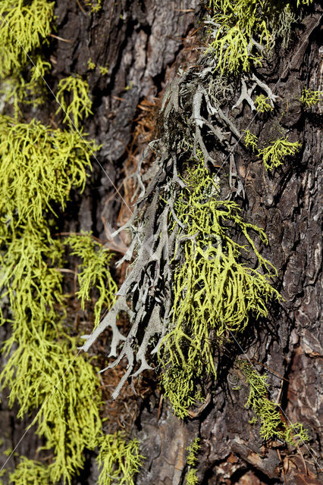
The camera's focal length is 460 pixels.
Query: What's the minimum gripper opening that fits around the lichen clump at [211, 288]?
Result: 4.3 centimetres
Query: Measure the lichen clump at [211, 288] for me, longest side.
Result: 10.0 centimetres
